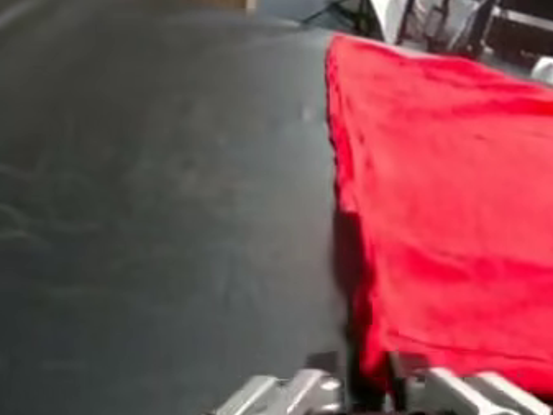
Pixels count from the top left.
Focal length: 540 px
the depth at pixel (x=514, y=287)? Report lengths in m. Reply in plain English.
Seen from the camera, pixel (x=514, y=287) lies at a depth of 0.268m.

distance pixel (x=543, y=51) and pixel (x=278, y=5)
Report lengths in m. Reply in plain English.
Pixel (x=543, y=51) and pixel (x=278, y=5) are 1.870m apart.

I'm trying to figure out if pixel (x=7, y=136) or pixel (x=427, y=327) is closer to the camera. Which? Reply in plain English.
In the depth comparison of pixel (x=7, y=136) and pixel (x=427, y=327), the closer one is pixel (x=427, y=327).

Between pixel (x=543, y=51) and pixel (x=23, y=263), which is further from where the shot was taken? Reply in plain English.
Comparing how far pixel (x=23, y=263) and pixel (x=543, y=51) are from the camera, the farther is pixel (x=543, y=51).

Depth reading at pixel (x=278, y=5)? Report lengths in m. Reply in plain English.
Pixel (x=278, y=5) has a depth from the camera of 3.459m.

